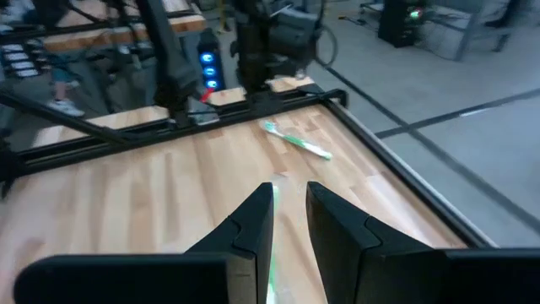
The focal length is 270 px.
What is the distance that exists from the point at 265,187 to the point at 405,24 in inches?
142.72

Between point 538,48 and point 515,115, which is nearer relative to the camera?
point 515,115

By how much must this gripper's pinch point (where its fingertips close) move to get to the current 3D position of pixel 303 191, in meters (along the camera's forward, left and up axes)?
(0.402, -0.054, -0.060)

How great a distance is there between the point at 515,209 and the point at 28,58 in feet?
8.72

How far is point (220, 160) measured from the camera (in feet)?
1.93

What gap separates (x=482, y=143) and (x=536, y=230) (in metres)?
0.69

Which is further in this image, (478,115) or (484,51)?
(484,51)

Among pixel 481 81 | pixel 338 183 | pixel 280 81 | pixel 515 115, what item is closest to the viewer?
pixel 338 183

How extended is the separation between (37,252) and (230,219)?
536 mm

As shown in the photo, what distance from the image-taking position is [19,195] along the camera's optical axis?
1.757ft

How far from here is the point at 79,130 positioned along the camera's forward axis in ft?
1.86

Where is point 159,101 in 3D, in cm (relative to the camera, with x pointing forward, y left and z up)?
(60.4, 24.2, 10.5)

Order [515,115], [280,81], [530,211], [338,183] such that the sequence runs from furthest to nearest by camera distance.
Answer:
[515,115], [530,211], [280,81], [338,183]

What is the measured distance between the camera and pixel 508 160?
1.73 metres

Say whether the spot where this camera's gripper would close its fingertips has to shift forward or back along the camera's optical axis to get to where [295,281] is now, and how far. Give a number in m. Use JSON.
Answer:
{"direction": "forward", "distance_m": 0.275}

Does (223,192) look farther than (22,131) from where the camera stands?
No

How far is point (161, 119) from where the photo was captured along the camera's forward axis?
0.68 meters

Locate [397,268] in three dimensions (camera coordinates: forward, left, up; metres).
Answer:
(0.047, -0.023, -0.021)

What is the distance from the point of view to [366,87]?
2.53 m

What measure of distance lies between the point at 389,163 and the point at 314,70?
97.74 inches

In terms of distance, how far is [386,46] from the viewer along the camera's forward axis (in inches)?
127.93

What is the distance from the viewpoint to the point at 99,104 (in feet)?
5.15

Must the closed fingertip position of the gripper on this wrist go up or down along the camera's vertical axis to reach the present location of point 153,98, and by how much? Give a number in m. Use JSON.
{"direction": "up", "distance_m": 0.130}

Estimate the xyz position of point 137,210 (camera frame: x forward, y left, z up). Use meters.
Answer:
(0.494, 0.238, -0.111)

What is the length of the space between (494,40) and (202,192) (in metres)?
3.91

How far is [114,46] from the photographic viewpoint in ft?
4.57

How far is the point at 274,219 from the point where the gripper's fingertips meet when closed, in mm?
370
